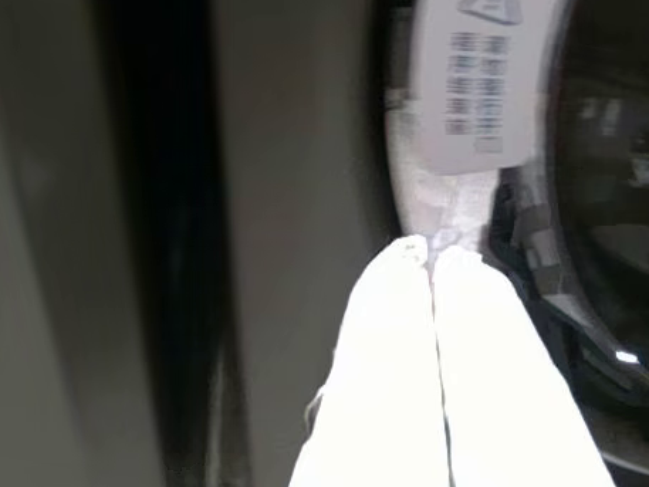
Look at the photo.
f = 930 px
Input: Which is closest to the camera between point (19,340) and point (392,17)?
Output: point (392,17)
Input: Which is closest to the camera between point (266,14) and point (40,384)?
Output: point (266,14)
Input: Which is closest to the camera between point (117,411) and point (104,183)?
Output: point (104,183)
